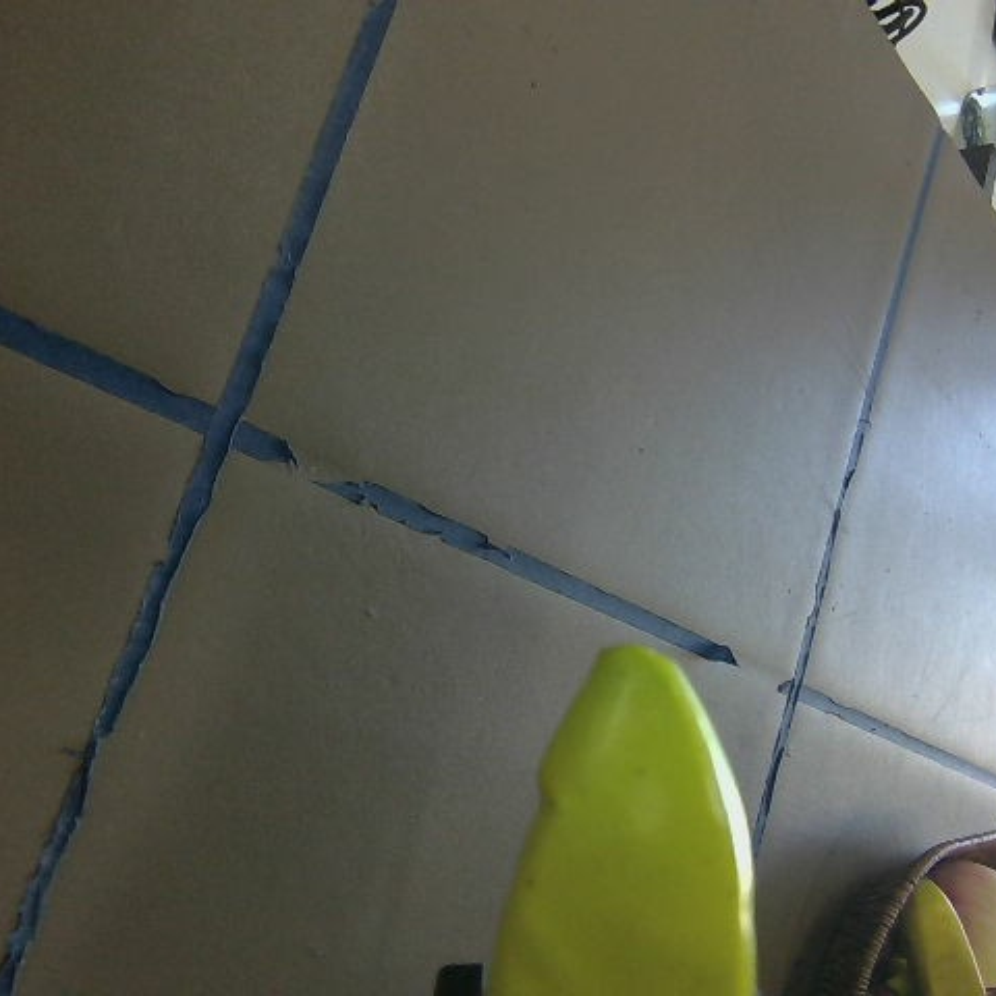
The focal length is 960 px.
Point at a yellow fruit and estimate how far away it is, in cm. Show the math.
Location: (932, 928)
Opposite edges: (908, 952), (964, 934)
Apparent span = sqrt((964 - 908)^2 + (952 - 934)^2) = 59 px
Real span ≈ 3.7 cm
Depth = focal length * real span / apparent span = 960 * 3.7 / 59 = 60.2 cm
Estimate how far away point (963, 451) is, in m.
0.723
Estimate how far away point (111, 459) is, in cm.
29.4
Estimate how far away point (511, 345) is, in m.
0.403
